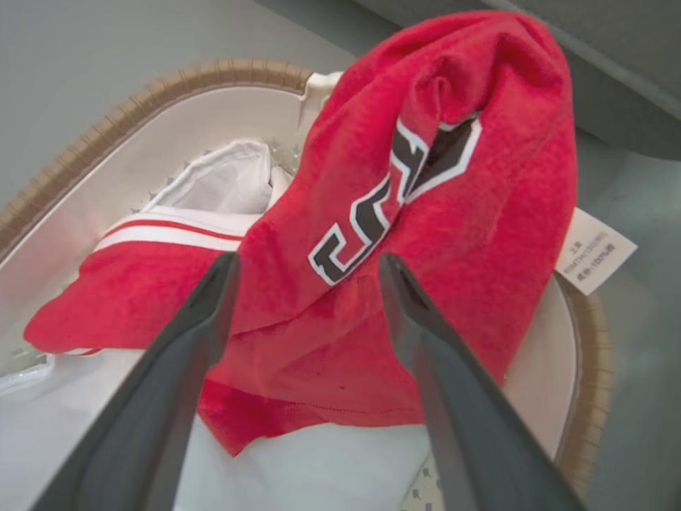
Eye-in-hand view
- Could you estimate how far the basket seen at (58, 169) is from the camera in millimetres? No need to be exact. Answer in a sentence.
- From the viewpoint of this photo, the basket seen at (58, 169) is 150 mm away.
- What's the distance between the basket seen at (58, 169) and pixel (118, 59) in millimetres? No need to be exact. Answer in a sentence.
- Pixel (118, 59) lies at a distance from the basket seen at (58, 169) of about 250 mm.
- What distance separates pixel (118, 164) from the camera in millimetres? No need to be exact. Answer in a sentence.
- The range from the camera to pixel (118, 164) is 174 mm.
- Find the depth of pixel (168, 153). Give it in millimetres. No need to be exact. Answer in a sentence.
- The depth of pixel (168, 153) is 189 mm.
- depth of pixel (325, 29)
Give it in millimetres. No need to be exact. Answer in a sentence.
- Relative to the camera, pixel (325, 29) sits at a depth of 377 mm.
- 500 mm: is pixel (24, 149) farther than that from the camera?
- No
